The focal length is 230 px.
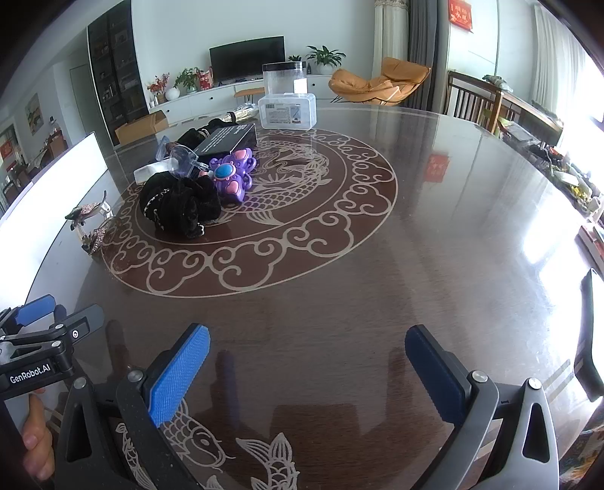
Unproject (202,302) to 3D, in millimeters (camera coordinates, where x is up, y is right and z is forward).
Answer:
(-28, -66, 137)

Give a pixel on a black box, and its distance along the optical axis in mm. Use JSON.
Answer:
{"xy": [230, 140], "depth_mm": 231}

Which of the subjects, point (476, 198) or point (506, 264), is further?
point (476, 198)

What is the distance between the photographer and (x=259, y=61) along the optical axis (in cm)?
196.4

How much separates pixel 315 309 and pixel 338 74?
88.25 inches

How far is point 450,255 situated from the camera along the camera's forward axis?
6.06 inches

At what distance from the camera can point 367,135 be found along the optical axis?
314mm

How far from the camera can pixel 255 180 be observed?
0.23 meters

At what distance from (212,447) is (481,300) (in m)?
0.19

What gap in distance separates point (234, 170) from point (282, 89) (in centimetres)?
28.0

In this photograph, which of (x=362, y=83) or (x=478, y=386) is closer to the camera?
(x=478, y=386)

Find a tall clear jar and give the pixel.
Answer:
(284,79)

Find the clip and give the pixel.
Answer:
(89, 222)

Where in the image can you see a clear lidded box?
[287,111]

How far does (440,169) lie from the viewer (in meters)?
0.24

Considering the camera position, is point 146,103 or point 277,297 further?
point 146,103

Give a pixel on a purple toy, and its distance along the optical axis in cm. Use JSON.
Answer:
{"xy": [230, 177], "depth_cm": 19.4}

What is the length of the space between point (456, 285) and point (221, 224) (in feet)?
0.61

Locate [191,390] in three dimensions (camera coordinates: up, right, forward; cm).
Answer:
(-7.2, -6.2, 10.0)

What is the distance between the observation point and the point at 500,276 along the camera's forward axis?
13.8 centimetres

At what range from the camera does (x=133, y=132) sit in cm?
195.5

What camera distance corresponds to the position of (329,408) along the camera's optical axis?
9.5cm
